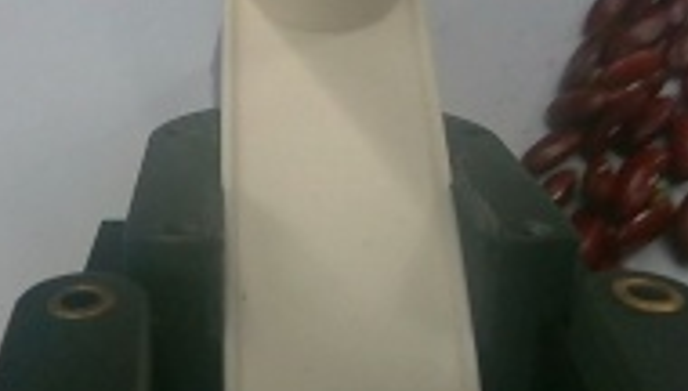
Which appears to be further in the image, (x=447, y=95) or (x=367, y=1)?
(x=447, y=95)

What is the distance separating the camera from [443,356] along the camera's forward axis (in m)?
0.080

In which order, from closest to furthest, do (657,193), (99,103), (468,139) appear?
(468,139)
(657,193)
(99,103)

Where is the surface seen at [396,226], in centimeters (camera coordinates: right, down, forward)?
(0.5, 0.3, 8.6)

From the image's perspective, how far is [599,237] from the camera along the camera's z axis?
0.164 metres

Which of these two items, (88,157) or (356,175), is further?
(88,157)

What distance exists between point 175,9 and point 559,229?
0.168 meters

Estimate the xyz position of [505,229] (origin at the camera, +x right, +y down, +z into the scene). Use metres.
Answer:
(0.016, 0.003, 0.081)

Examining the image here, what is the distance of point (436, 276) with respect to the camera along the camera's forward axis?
8.4 cm

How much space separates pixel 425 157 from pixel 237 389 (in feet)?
0.110

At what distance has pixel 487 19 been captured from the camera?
19.8cm

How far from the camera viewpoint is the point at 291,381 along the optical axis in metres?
0.077

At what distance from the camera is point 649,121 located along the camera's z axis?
6.75 inches

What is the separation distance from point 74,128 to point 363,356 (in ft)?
0.508

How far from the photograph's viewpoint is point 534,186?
3.56 inches

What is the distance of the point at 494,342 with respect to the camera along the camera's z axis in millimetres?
83

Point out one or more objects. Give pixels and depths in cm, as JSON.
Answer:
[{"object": "cream strip", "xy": [345, 295], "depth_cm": 8.2}]

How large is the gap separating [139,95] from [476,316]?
0.149 metres
